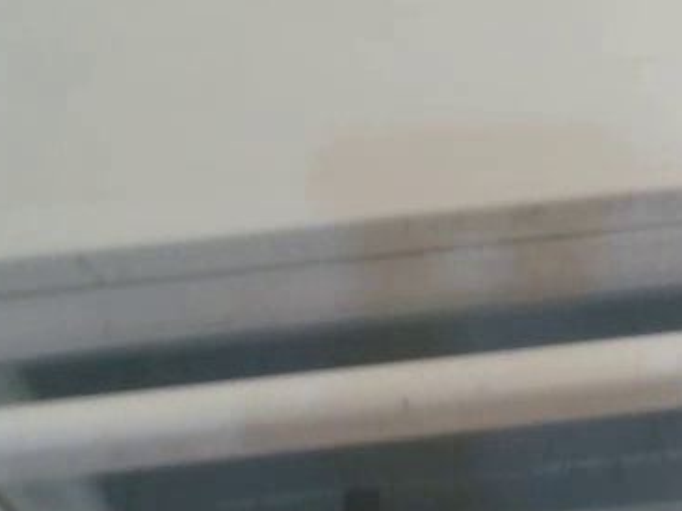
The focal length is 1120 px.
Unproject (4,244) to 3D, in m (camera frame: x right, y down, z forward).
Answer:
(-0.100, -0.003, 0.347)

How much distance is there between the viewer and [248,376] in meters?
0.39

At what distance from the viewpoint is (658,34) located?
0.37 m

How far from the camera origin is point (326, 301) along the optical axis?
362 mm

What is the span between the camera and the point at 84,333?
1.209 ft

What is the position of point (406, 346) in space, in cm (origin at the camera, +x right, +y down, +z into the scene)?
(2.2, 3.1, 38.1)

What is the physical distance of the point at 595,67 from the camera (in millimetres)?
365

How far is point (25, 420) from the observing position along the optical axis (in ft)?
1.07

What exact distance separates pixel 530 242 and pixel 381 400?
7.0 cm

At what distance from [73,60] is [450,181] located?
0.14 metres

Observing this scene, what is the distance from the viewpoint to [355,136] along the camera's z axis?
0.36 metres

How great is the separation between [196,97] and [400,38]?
7.1cm

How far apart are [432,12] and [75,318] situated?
0.16m

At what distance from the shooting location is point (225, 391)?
0.33 m

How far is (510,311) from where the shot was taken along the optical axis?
368mm

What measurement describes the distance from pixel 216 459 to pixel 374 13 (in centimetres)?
16.2

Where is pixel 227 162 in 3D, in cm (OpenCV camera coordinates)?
(-3.5, -2.9, 35.8)

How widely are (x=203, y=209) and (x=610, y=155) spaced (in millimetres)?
125
